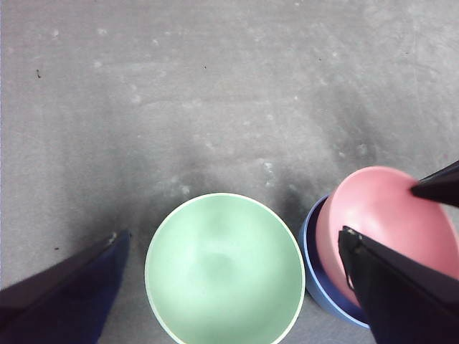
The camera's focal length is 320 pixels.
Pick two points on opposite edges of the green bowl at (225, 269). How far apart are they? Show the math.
Actual size ~ 14.8 cm
Opposite edges: (145, 268), (303, 268)
Size in pixels = 303 - 145 = 158 px
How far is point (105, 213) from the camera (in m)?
0.37
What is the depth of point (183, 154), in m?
0.44
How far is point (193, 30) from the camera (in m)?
0.57
